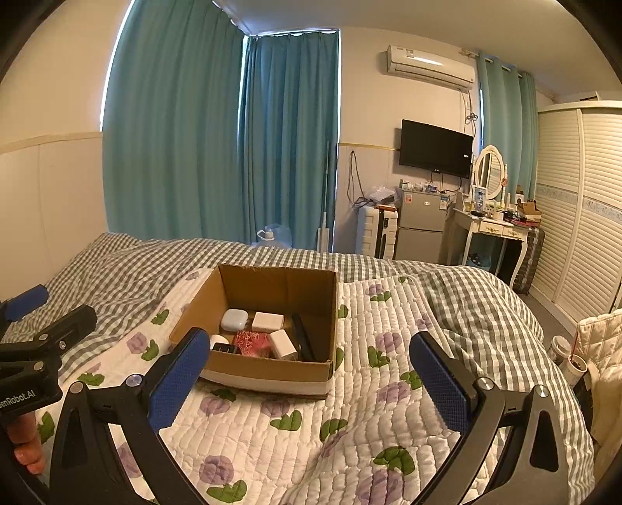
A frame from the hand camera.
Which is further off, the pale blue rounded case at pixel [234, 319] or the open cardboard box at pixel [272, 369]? the pale blue rounded case
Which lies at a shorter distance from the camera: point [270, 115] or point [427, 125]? point [427, 125]
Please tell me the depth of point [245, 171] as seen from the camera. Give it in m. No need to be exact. 2.2 m
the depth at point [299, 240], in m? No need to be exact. 2.4 m
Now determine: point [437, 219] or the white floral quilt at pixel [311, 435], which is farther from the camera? point [437, 219]
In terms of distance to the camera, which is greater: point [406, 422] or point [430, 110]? point [430, 110]
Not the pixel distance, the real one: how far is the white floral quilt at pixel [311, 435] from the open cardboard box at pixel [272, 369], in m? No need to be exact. 0.1 m
